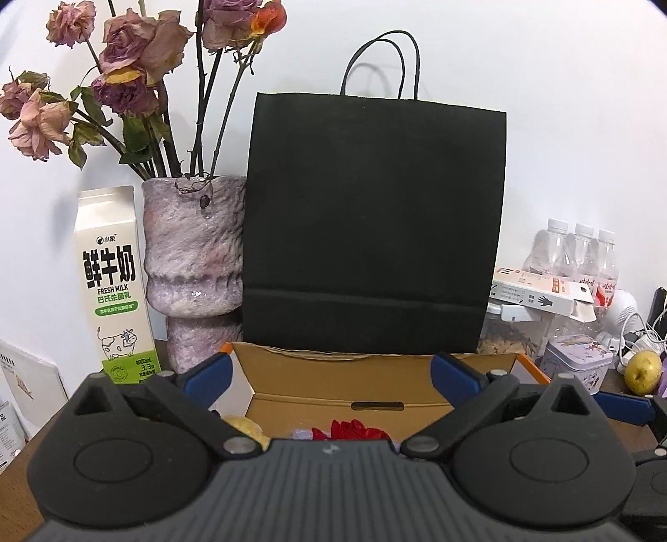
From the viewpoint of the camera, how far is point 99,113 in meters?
0.249

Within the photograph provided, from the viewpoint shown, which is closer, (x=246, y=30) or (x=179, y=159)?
(x=246, y=30)

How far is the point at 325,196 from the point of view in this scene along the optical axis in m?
0.286

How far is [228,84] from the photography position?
35.2cm

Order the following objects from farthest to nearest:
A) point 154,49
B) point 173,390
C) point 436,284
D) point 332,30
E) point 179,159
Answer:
point 179,159, point 332,30, point 436,284, point 154,49, point 173,390

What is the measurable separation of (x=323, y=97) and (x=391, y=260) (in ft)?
0.568

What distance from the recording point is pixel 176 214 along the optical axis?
0.276 m

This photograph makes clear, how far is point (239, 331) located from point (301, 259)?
0.406 ft

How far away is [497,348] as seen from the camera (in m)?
0.326

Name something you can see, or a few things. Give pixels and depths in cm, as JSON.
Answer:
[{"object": "box", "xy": [346, 400], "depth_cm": 32.9}, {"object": "vase", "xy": [196, 267], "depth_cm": 29.3}, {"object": "milk", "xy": [115, 288], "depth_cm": 27.3}, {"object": "black bag", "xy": [371, 217], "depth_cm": 28.7}]

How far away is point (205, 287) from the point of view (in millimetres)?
306

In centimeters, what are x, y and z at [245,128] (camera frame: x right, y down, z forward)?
(-11.5, -20.0, 37.2)

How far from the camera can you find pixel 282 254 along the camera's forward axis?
0.302m

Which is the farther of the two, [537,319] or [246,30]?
[537,319]

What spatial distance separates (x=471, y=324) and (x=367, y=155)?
0.201m

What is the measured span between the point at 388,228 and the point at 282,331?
15.0 centimetres

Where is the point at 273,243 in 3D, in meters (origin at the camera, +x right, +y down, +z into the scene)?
(-0.057, -0.034, 0.300)

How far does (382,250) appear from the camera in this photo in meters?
0.294
